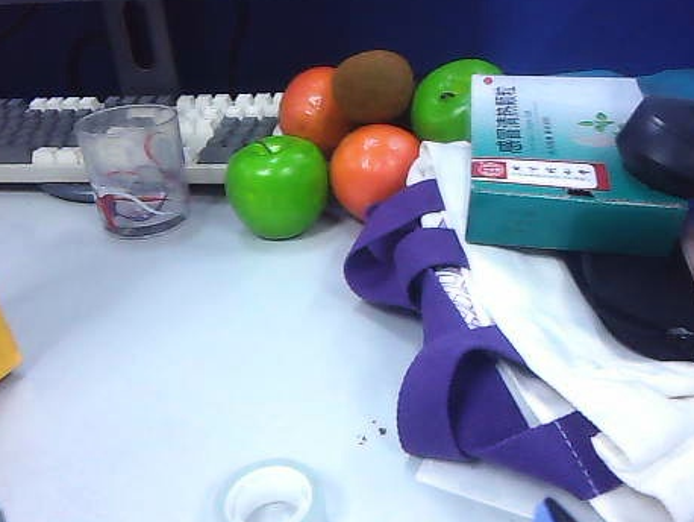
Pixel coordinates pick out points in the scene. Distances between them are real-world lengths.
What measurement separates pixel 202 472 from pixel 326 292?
166 millimetres

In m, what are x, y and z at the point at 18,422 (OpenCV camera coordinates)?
(-0.174, 0.086, 0.367)

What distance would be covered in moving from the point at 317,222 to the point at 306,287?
0.333ft

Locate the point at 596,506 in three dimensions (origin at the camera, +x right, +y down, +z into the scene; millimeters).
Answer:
(99, 97, 279)

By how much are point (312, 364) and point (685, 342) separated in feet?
0.62

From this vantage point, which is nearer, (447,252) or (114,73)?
(447,252)

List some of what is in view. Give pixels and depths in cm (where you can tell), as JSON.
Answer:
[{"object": "purple-and-white cloth bag", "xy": [508, 352], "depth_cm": 30.4}, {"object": "transparent tape", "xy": [273, 512]}, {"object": "white worktop", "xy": [146, 366], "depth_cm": 40.4}]

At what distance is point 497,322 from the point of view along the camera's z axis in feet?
1.10

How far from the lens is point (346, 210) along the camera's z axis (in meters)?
0.54

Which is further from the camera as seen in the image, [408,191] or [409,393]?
[408,191]

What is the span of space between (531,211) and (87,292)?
309 millimetres

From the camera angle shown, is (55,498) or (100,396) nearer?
(55,498)

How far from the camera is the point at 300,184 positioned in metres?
0.51

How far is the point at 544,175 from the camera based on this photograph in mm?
365

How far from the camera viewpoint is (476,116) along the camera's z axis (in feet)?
1.38

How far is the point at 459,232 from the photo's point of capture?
38.9 centimetres

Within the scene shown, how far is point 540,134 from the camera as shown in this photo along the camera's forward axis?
399 millimetres

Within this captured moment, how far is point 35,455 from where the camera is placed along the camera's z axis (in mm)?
345
